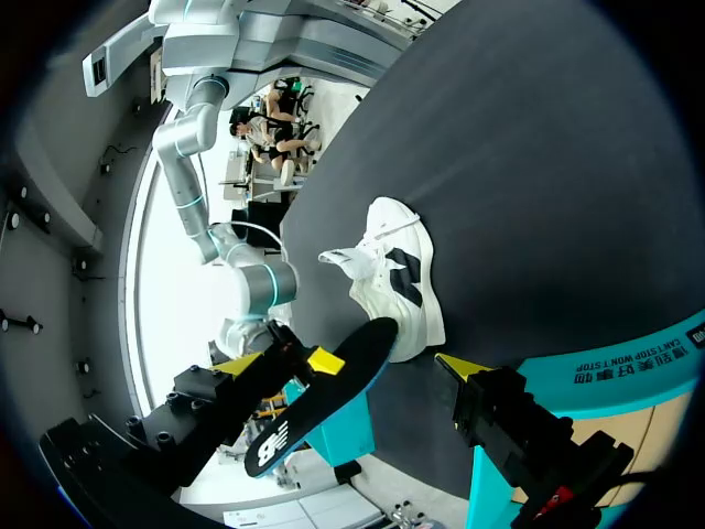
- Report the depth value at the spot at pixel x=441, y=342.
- About 34.5 centimetres.
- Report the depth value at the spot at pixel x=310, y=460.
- About 216.5 centimetres.
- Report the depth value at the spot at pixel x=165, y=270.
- About 253.3 centimetres.
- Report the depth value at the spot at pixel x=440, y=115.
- About 32.1 centimetres.
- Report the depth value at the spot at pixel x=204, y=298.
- About 273.9 centimetres.
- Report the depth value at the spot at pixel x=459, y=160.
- About 30.5 centimetres.
